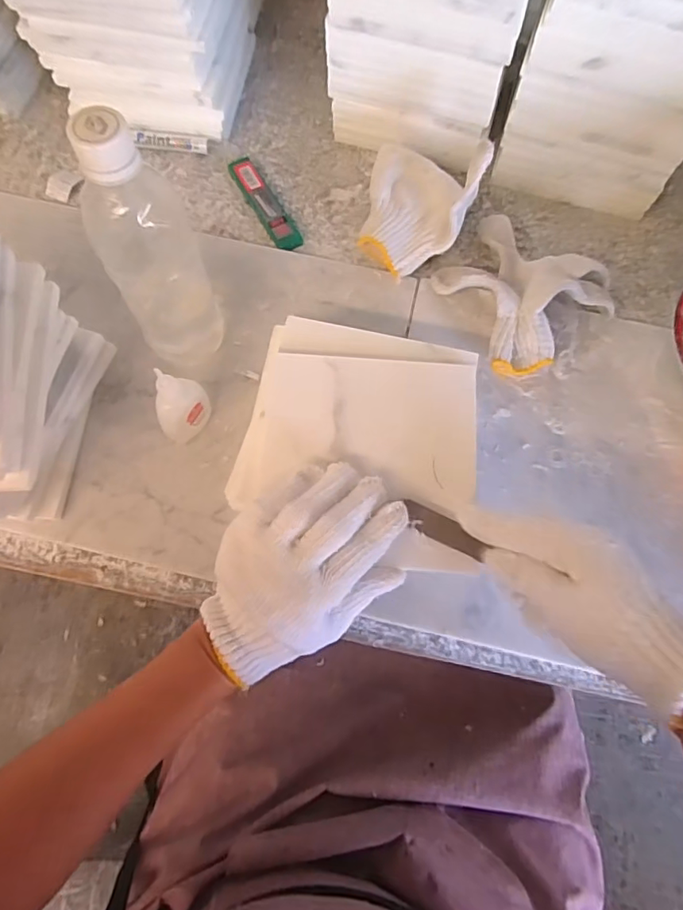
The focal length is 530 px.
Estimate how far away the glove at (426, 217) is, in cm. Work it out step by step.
Edge pixels: (401, 146), (401, 278)
Real span ≈ 11.4 cm
Apparent span = 278 - 146 = 132 px
Distance = focal length * real span / apparent span = 530 * 11.4 / 132 = 45.8 cm
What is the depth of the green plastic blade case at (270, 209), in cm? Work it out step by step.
Edge pixels: (236, 160), (295, 249)
Real span ≈ 10.5 cm
Apparent span = sqrt((295 - 236)^2 + (249 - 160)^2) = 107 px
Distance = focal length * real span / apparent span = 530 * 10.5 / 107 = 52.0 cm
